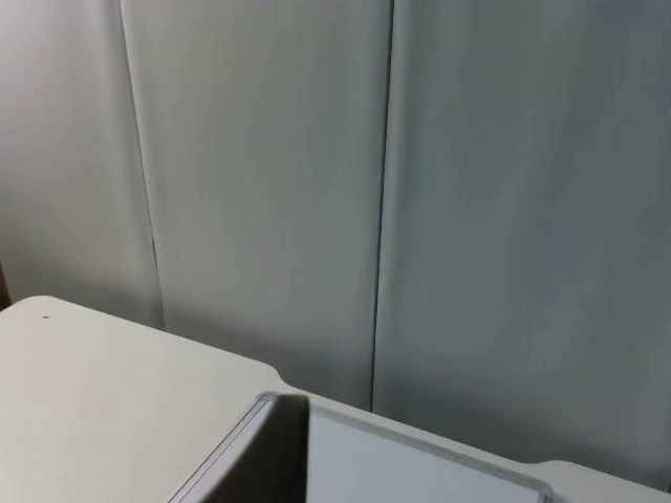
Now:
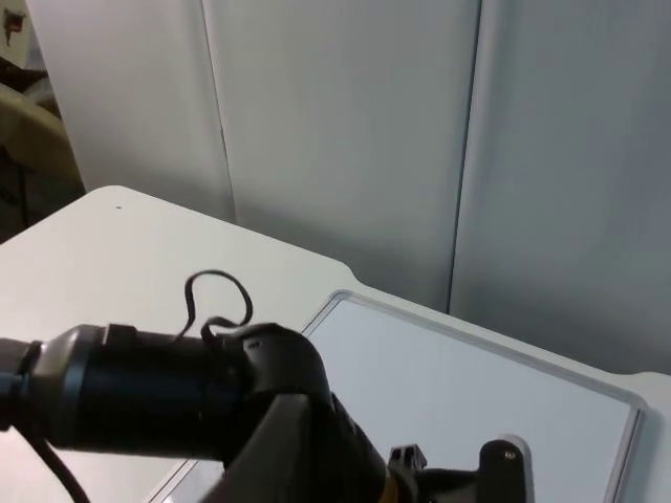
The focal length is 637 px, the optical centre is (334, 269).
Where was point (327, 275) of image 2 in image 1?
[253, 378]
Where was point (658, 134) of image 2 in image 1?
[538, 244]
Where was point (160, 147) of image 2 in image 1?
[90, 258]
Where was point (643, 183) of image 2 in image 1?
[530, 286]
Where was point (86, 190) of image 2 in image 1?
[12, 300]
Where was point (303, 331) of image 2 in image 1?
[227, 437]
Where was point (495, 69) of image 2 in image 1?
[398, 189]
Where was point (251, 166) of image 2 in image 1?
[180, 274]
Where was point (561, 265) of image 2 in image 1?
[469, 361]
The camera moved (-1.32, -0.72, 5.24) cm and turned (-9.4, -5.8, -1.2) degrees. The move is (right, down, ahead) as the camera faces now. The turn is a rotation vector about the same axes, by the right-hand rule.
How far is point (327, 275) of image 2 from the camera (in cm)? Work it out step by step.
Same point in image 1: (253, 378)
Lens distortion: small
Without the rotation = (253, 378) rotated by (9.4, 5.8, 1.2) degrees = (318, 271)
Disparity in x = 318 - 327 = -9 px, too small to triangulate
Estimated depth ~ 90.7 cm
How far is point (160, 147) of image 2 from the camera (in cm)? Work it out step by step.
Same point in image 1: (90, 258)
Lens distortion: small
Without the rotation = (90, 258) rotated by (9.4, 5.8, 1.2) degrees = (159, 150)
Disparity in y = 150 - 147 = 3 px, too small to triangulate
Estimated depth ~ 110.0 cm
